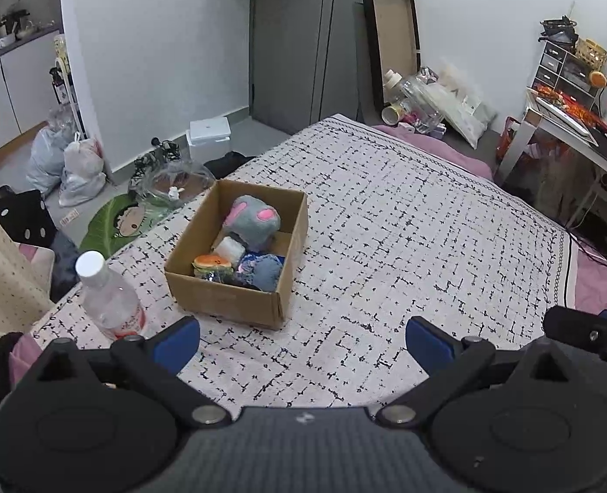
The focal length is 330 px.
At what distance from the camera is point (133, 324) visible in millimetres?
309

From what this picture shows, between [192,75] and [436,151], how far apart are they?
47.51 inches

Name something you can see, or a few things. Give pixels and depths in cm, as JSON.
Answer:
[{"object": "cardboard box", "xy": [237, 300], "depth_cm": 38.8}]

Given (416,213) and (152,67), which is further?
(152,67)

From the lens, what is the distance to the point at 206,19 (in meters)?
1.220

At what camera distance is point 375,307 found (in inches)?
18.06

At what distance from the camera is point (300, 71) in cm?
143.6

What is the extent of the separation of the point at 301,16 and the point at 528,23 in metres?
0.991

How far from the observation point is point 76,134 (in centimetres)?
111.9

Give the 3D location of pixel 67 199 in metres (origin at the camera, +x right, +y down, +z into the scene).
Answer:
(-1.075, -0.212, 1.176)

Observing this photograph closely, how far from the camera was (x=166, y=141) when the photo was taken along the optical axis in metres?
1.403

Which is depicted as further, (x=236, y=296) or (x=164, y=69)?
(x=164, y=69)

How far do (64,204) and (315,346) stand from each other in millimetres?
1385

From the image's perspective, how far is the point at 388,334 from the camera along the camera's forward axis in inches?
16.94

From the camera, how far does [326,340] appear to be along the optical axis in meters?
0.426

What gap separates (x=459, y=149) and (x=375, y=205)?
472 mm

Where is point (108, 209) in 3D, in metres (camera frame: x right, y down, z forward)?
(-0.838, -0.156, 1.203)
